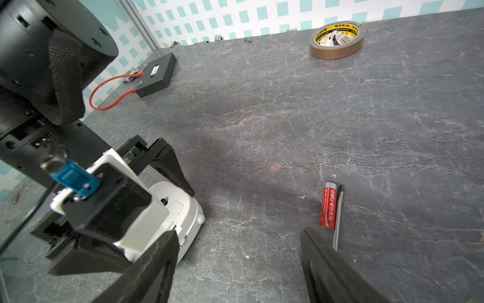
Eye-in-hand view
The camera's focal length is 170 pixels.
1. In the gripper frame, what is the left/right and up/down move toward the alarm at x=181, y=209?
left by 7.5 cm, then down by 7.7 cm
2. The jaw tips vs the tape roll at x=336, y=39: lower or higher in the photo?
lower
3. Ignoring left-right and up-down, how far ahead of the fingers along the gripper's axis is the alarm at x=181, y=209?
approximately 9.8 cm
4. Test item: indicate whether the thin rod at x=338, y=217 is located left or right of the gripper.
right
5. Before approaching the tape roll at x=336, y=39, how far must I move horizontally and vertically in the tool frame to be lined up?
right by 20.0 cm, then up by 11.7 cm
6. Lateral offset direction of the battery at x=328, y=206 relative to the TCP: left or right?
right
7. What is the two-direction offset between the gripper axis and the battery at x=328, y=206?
right by 10.0 cm, then down by 5.2 cm
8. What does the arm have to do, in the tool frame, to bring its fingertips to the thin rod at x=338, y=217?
right by 11.0 cm, then down by 6.2 cm, then forward by 7.3 cm
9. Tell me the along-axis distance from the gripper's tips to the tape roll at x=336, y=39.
approximately 34.4 cm
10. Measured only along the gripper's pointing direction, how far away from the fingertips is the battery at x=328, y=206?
approximately 8.0 cm
